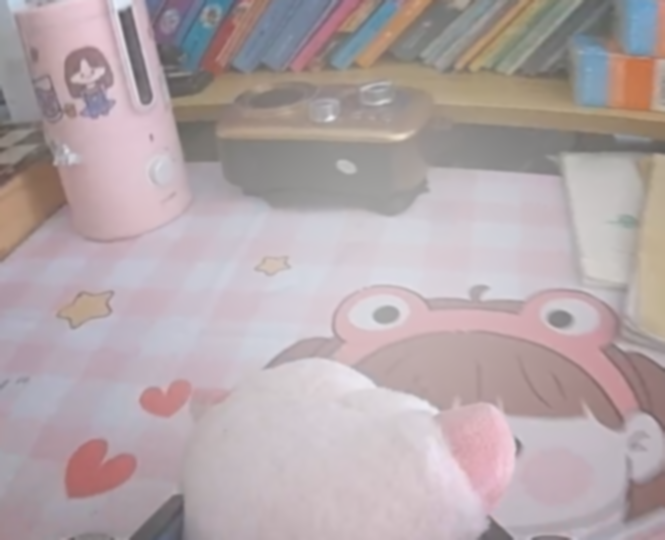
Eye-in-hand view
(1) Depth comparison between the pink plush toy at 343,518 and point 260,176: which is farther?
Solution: Point 260,176.
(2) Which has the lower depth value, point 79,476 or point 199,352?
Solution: Point 79,476.
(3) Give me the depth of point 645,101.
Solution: Around 41.6 centimeters.
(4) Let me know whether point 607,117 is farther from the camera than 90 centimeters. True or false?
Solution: False.
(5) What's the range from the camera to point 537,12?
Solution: Around 45.7 centimeters.
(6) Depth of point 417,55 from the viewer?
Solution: Around 51.3 centimeters.
